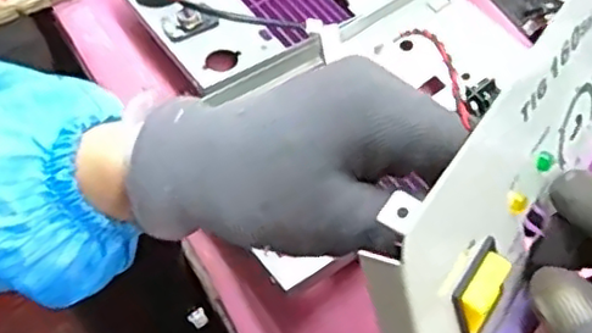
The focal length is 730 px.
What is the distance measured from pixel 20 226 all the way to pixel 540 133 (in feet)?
0.652

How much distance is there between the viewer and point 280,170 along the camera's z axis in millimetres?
257

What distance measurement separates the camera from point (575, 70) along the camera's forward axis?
24.0 centimetres

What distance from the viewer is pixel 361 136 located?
24.9 centimetres

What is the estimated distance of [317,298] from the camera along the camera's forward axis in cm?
42.6

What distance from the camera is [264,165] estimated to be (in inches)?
10.20

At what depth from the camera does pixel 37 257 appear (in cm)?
30.8

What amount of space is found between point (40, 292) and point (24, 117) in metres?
0.071

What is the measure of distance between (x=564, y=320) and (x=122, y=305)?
0.947 m

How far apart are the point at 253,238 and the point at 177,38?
30.7cm

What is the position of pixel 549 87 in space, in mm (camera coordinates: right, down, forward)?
(81, -26, 224)

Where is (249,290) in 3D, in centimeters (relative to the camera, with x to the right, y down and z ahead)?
(-2.6, 7.4, 43.6)

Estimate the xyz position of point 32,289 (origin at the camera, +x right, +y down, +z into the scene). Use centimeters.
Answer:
(-10.4, 5.0, 31.5)

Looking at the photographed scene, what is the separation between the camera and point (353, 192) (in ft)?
0.831

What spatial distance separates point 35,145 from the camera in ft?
1.006

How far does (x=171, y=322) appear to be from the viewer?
1.096 m
